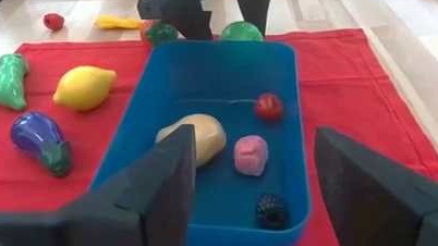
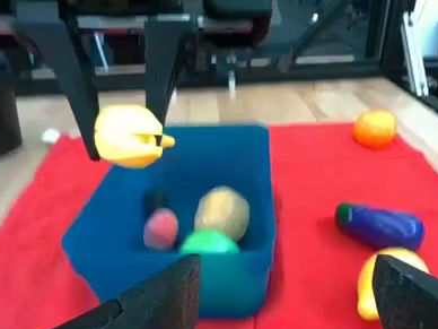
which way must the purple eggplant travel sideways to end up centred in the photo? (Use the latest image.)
Left.
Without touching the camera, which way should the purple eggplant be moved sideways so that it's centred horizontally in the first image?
Right.
